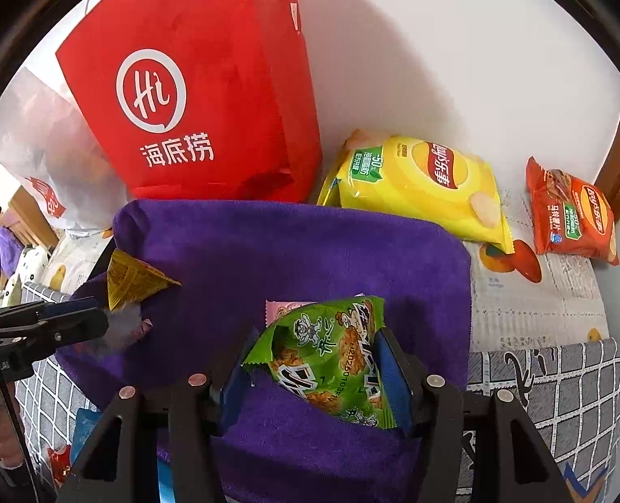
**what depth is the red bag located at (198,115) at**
approx. 0.158 meters

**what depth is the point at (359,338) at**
approx. 0.098 meters

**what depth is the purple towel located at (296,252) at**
approx. 0.207 meters

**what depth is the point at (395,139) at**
approx. 0.224 meters

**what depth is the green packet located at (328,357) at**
approx. 0.088 meters

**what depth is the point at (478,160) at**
approx. 0.212 meters

